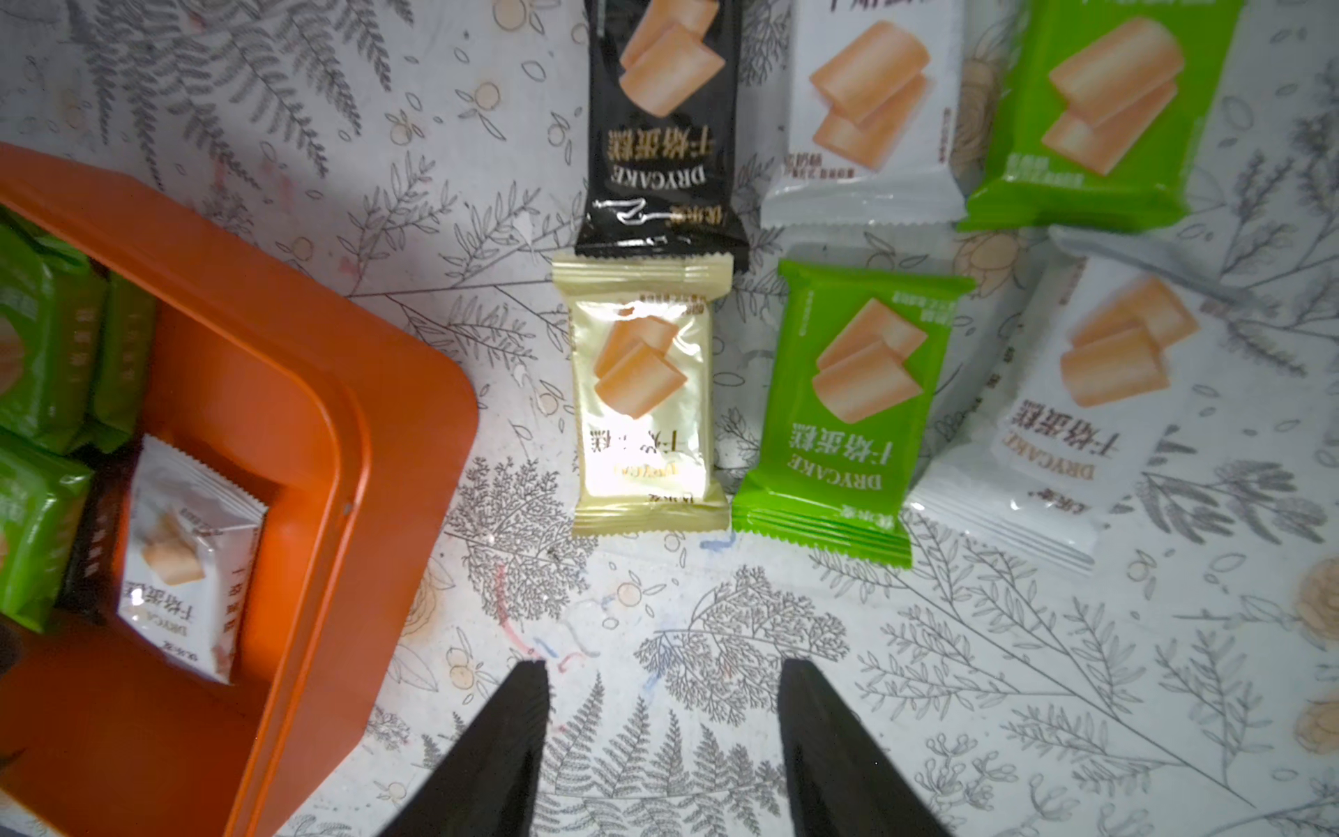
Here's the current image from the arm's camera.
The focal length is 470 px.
Splitting the picture with one vertical line so the black packet at pixel 662,161 and the green packet at pixel 867,326 land on different sides, which side gets the green packet at pixel 867,326: left or right?
Right.
Viewed from the camera, which direction does the green packet at pixel 867,326 move if it trades places with the white packet at pixel 197,521: left or right?
Left.
If the arm must grab whichever item is horizontally nearer the right edge of the image, which does it take, the black packet at pixel 662,161 or the white packet at pixel 197,521?
The black packet.
